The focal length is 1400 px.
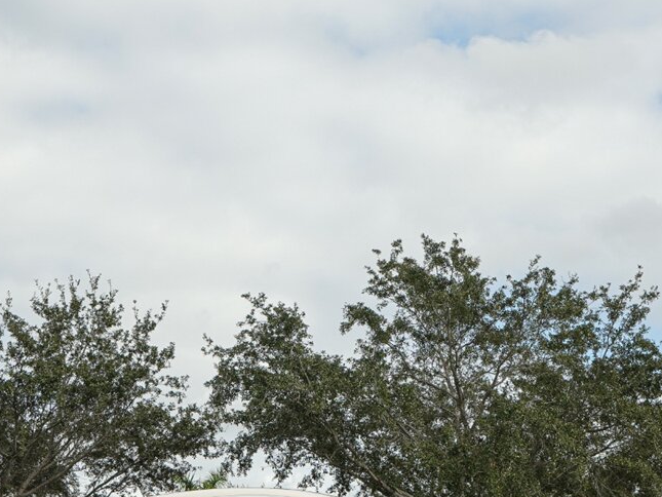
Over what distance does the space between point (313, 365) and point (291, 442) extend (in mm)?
1696

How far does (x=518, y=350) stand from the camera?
2900cm

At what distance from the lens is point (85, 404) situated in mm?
28153

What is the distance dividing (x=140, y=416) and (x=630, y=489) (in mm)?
9923

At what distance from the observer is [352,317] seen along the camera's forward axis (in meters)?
29.9

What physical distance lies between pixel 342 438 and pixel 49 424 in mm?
5908

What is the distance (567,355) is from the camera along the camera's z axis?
28.4m

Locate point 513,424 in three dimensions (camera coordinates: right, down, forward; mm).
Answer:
(3469, 3349, 26560)

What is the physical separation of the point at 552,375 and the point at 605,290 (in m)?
2.94

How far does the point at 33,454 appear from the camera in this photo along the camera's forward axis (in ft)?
90.6

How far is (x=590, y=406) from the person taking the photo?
27793 mm

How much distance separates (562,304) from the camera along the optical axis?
95.8 ft

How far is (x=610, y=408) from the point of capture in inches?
1083

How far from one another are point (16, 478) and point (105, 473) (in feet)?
6.85

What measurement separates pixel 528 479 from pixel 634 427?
8.63ft

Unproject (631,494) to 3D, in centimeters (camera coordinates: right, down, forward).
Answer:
(587, 481, 2733)

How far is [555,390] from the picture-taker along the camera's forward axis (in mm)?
27746

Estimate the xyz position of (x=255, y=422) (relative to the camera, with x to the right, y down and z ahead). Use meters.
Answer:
(-1.57, 3.59, 28.65)
